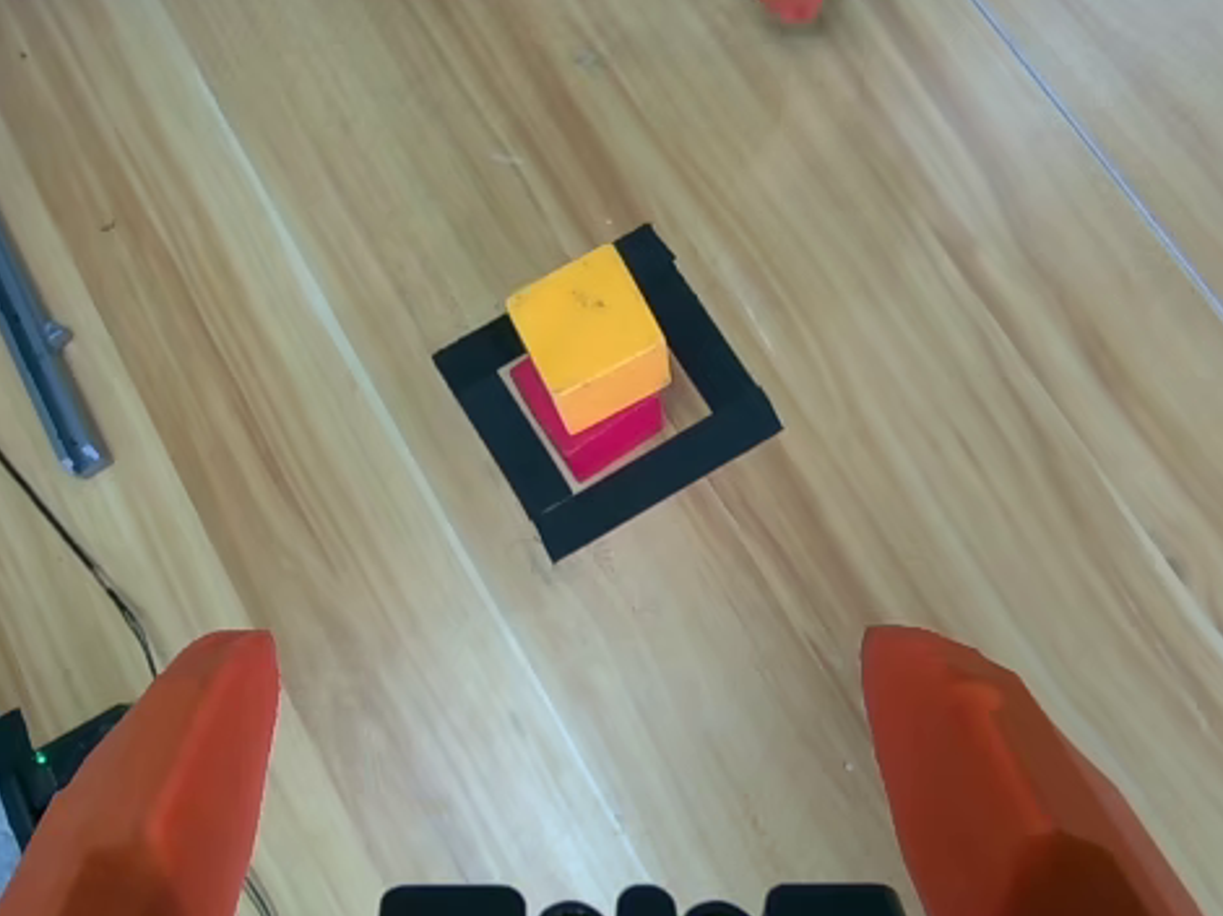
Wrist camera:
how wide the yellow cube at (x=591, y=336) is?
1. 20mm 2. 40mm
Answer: 2
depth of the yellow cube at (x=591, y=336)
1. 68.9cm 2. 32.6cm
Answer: 2
